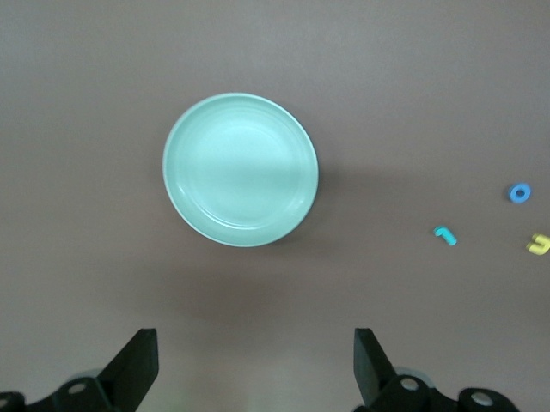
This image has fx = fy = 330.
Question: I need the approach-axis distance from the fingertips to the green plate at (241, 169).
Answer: 28.6 cm.

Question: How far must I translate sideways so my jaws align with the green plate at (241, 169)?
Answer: Left: 3.7 cm.

